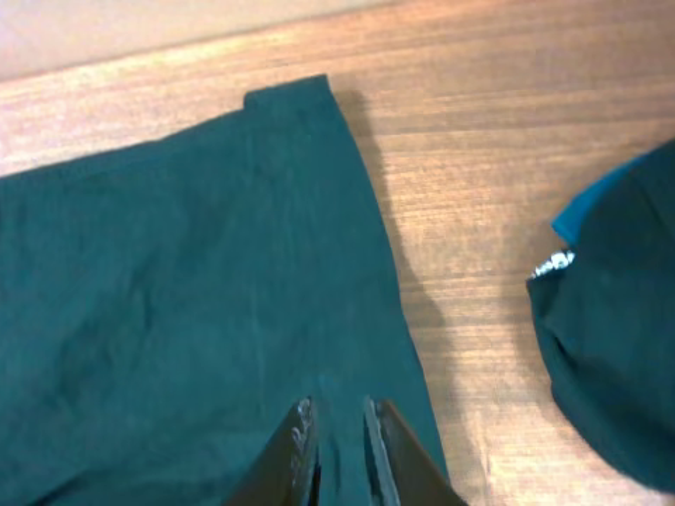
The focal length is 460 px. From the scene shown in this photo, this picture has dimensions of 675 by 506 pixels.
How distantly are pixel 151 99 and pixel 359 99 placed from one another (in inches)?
6.19

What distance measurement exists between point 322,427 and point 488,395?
0.087m

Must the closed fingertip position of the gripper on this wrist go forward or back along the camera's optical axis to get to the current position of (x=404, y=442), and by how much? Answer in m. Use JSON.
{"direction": "back", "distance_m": 0.024}

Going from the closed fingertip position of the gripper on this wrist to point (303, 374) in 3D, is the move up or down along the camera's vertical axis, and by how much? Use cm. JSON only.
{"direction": "down", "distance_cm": 3.2}

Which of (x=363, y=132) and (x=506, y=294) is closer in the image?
(x=506, y=294)

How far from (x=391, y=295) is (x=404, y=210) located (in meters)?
0.054

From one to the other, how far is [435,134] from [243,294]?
0.155 m

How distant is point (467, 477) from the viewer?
0.220 metres

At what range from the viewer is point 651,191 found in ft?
0.745

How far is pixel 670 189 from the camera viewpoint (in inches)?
8.90

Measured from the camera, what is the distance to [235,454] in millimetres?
243

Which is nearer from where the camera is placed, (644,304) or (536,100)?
(644,304)

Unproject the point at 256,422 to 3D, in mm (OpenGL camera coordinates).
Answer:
(-43, -91, -247)

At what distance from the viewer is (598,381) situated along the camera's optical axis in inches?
8.03

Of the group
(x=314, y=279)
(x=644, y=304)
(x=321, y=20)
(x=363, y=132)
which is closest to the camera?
(x=644, y=304)

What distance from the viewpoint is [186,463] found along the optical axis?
0.810 ft

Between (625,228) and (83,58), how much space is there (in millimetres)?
397

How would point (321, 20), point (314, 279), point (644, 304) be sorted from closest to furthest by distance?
1. point (644, 304)
2. point (314, 279)
3. point (321, 20)

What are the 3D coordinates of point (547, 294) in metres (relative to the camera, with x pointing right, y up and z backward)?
(0.103, -0.020, -0.219)

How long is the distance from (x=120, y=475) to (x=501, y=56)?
342 mm

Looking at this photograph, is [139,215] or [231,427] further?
[139,215]

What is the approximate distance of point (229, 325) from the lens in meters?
0.269

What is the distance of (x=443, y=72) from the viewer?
302 millimetres

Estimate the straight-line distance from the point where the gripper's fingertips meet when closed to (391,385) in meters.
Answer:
0.149

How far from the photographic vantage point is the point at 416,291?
0.256 meters

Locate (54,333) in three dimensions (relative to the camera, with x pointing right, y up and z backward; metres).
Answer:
(-0.175, -0.050, -0.287)

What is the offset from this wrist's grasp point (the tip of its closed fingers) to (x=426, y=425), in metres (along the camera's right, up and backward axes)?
(0.043, -0.053, -0.134)
